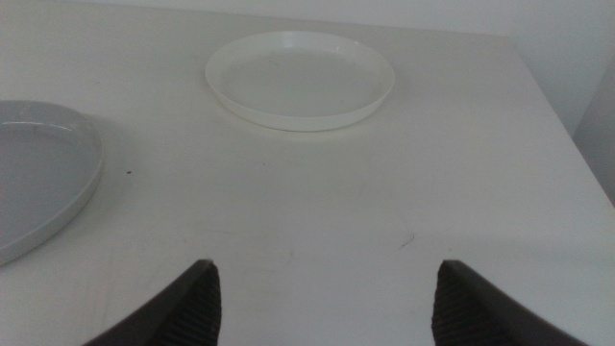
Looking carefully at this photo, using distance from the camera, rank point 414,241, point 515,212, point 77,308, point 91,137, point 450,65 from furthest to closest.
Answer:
point 450,65, point 91,137, point 515,212, point 414,241, point 77,308

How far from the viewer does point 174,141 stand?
0.37m

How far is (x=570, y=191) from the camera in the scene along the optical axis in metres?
0.34

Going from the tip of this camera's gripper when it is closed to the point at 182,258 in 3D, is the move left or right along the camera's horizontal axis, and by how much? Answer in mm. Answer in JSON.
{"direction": "left", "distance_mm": 87}

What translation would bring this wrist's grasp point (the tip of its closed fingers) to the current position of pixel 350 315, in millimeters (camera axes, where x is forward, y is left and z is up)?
(135, -18, -52)

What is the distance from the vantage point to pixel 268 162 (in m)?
0.35

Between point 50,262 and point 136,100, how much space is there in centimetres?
19.1

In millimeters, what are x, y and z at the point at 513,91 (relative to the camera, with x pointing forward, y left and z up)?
(464, -218, 85)

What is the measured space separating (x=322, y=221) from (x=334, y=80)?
0.666 feet

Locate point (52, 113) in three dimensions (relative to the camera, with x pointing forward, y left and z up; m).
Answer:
(0.382, 0.223, 0.051)

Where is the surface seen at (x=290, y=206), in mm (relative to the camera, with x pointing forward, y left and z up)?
(318, 13, -25)

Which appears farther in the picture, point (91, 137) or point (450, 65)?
point (450, 65)

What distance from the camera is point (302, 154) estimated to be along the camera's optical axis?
0.37m

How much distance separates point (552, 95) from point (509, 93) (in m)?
0.22

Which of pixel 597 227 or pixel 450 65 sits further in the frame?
pixel 450 65

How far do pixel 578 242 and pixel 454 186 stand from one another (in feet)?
0.30

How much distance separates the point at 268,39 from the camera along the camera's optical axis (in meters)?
0.50

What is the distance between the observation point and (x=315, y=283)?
269mm

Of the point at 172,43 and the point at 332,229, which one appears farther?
the point at 172,43

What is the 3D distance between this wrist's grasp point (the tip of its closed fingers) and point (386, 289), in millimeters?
160

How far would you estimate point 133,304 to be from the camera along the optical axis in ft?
0.83

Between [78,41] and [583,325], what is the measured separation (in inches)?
21.53

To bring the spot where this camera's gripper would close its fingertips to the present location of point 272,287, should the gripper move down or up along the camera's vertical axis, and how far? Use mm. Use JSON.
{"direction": "down", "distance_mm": 39}

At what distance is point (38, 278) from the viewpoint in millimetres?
263

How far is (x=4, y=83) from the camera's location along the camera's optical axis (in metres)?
0.43

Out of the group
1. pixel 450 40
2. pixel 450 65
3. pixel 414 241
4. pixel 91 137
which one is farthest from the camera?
pixel 450 40

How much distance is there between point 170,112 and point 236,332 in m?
0.23
